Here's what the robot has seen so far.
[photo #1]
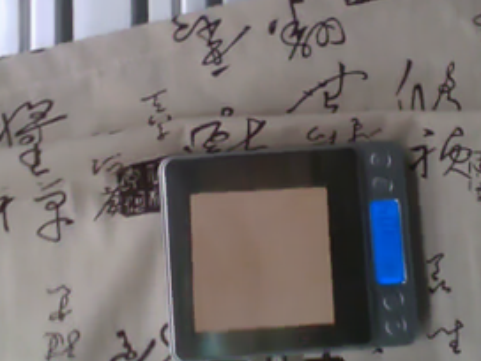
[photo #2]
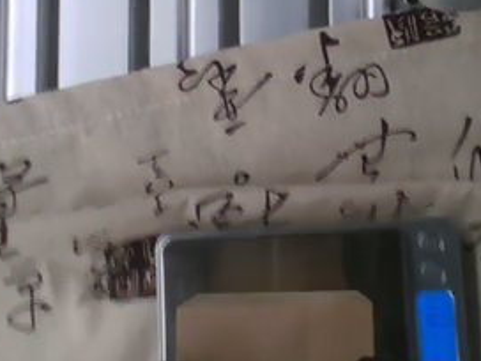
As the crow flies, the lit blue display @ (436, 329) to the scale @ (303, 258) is 6.1 centimetres.
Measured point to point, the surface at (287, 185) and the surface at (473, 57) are 9.7 centimetres apart.
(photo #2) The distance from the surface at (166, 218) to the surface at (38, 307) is 6.7 centimetres.
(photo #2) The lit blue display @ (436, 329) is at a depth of 32.5 centimetres.
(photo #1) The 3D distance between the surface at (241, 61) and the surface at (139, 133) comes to 6.2 centimetres.
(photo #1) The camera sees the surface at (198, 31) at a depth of 39.9 centimetres.
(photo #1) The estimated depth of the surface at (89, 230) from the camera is 39.2 centimetres.
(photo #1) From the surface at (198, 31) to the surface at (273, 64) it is 4.1 centimetres.
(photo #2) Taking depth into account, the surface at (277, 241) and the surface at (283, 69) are 7.3 centimetres apart.
